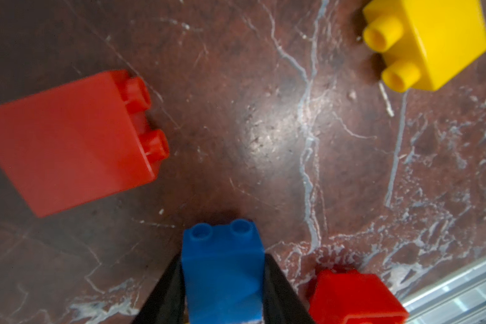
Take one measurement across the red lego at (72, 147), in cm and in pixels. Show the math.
Physical span ~ 3.2 cm
Opposite edges: (53, 88), (90, 201)
Span in pixels = sqrt((90 - 53)**2 + (201 - 88)**2) = 119 px
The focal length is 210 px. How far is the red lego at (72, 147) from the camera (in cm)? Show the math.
Depth = focal length * physical span / span in pixels = 210 * 3.2 / 119 = 5.6 cm
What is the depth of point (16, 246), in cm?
8.5
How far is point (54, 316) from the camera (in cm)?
9.9
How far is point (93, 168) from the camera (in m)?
0.06
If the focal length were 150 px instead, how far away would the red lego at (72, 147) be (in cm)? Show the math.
Depth = focal length * physical span / span in pixels = 150 * 3.2 / 119 = 4.0 cm
